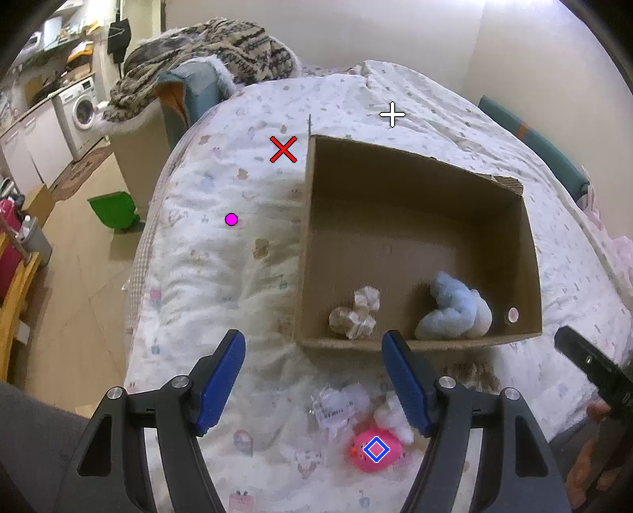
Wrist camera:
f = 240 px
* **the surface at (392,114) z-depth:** 68.1 cm.
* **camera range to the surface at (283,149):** 46.2 cm.
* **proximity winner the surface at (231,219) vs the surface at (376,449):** The surface at (376,449).
